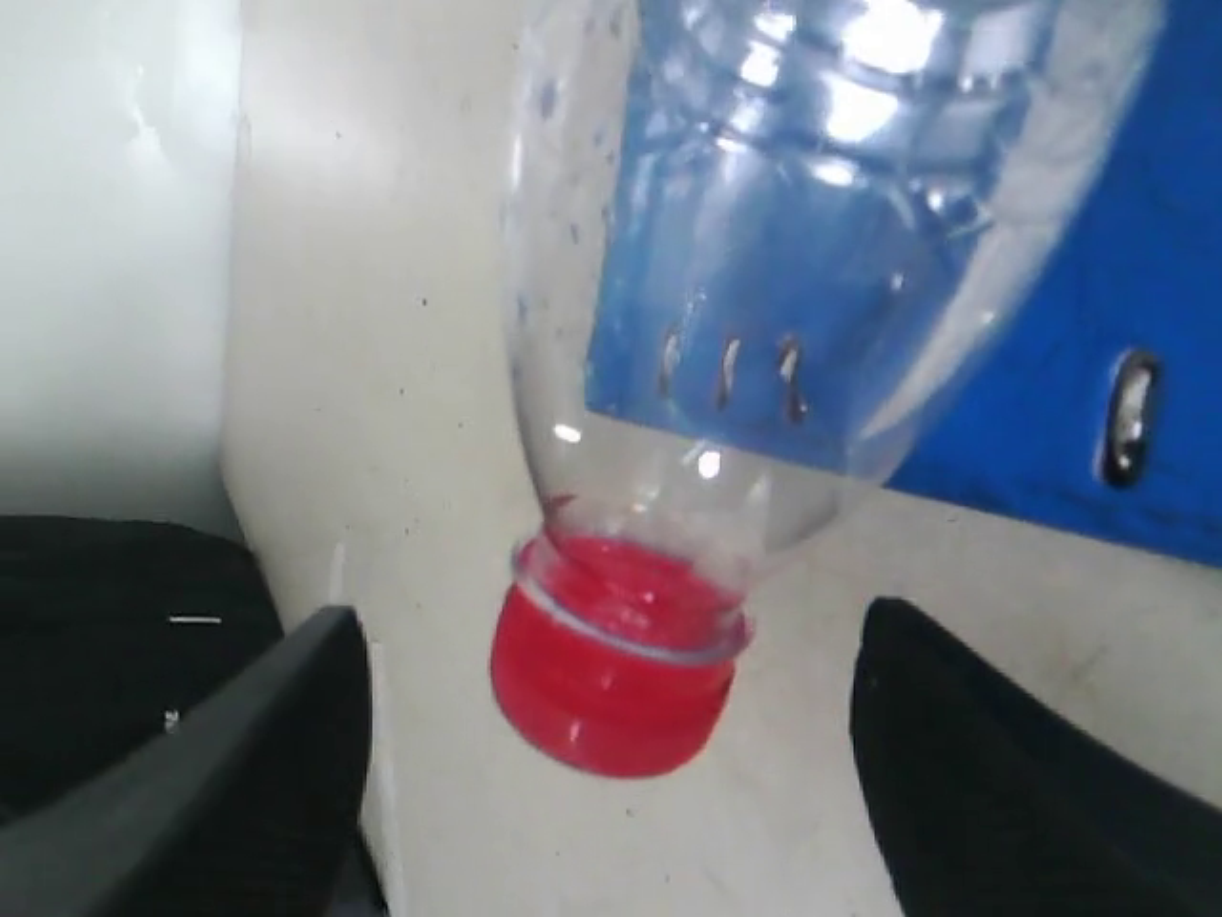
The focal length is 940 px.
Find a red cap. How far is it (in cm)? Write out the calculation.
Position in the image: (600, 698)
Opposite edges: (500, 622), (726, 698)
Size in the image = √((726 − 500)² + (698 − 622)²) = 238 px
Actual size ≈ 3.0 cm
Distance = focal length × actual size ÷ size in the image = 940 × 3.0 ÷ 238 = 11.8 cm
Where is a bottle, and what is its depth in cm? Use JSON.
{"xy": [783, 211], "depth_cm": 15.3}
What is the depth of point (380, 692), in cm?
41.8
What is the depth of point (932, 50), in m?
0.128
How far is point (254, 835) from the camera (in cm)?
9.3
